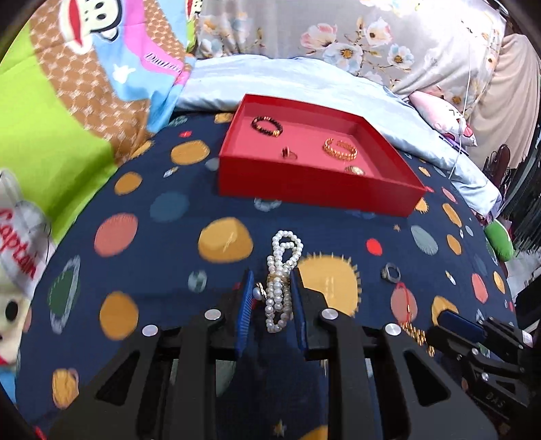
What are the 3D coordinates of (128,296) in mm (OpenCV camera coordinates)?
(-106, 57, 123)

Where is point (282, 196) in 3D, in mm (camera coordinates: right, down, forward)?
(12, -24, 212)

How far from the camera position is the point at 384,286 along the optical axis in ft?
0.544

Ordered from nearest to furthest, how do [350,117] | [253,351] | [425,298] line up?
[253,351], [425,298], [350,117]

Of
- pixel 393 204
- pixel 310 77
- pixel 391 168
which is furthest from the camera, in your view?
pixel 310 77

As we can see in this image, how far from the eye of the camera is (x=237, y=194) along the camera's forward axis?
20.9cm

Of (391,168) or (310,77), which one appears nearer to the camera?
(391,168)

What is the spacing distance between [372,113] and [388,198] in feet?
1.381

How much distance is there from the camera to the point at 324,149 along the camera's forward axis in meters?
0.320

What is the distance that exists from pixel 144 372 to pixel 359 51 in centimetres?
130.6

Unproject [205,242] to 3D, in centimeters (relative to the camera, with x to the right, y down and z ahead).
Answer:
(-5.4, 1.9, 17.0)

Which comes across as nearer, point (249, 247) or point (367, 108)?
point (249, 247)

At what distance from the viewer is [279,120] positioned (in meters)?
0.369

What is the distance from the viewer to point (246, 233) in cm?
18.4

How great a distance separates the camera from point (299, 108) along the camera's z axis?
0.354 meters

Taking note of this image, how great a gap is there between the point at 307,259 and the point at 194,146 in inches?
8.76

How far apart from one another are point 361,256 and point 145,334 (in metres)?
0.183

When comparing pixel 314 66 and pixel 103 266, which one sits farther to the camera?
pixel 314 66

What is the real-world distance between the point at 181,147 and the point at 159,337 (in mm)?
268

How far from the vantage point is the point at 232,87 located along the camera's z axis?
39.7 cm

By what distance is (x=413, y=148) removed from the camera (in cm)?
40.1

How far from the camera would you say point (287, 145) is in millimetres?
307

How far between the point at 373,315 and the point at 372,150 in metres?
0.286
